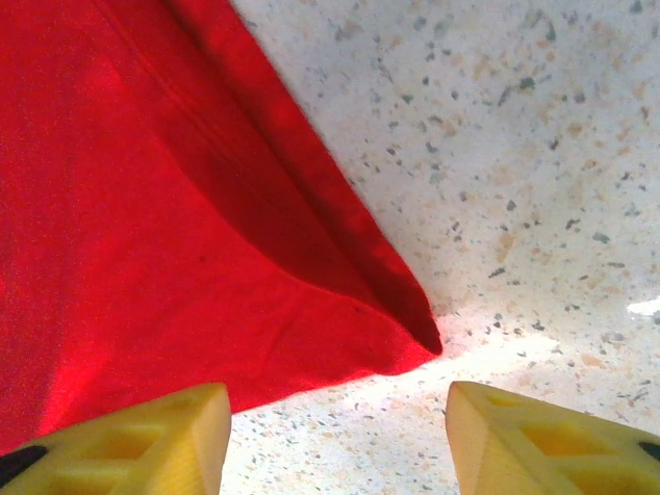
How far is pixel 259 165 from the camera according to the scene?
0.12m

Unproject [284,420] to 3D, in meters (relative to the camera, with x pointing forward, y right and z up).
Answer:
(0.159, -0.018, -0.068)

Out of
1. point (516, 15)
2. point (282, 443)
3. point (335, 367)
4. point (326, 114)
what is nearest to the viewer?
point (516, 15)

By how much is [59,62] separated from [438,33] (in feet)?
0.43

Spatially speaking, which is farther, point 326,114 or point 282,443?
point 282,443

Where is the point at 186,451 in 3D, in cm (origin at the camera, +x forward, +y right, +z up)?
(6.9, -2.5, -3.5)

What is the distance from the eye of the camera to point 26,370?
234 millimetres

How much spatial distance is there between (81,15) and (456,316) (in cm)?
15.1

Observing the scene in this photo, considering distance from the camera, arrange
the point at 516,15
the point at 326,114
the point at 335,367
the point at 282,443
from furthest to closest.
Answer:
the point at 282,443, the point at 335,367, the point at 326,114, the point at 516,15

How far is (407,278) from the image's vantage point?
0.12m

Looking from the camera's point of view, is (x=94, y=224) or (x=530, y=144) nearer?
(x=530, y=144)

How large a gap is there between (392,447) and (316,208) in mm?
87

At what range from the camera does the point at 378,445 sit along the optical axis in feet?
0.47

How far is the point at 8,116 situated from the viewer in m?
0.16

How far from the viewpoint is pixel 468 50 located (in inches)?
3.65

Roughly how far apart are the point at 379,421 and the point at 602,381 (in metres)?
0.07

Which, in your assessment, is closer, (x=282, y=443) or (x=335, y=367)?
(x=335, y=367)

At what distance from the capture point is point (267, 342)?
0.478 ft

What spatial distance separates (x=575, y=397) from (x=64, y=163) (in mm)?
193

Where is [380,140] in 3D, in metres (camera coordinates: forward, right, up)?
(0.108, 0.013, 0.028)

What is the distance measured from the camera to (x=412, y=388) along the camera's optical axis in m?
0.13

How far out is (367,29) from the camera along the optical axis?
100mm

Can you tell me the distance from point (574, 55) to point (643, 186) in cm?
3.2
